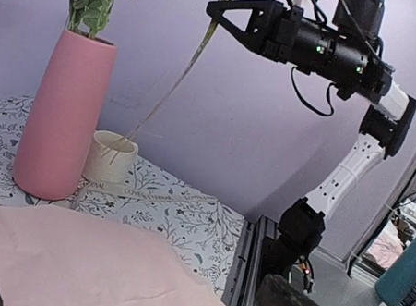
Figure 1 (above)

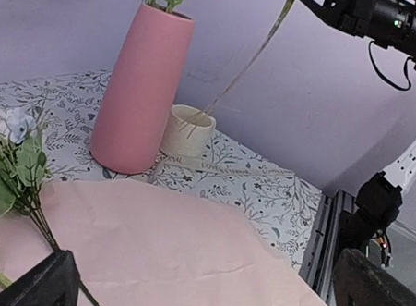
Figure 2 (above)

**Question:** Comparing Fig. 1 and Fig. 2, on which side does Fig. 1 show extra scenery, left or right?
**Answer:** Right.

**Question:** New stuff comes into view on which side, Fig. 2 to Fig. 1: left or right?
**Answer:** Right.

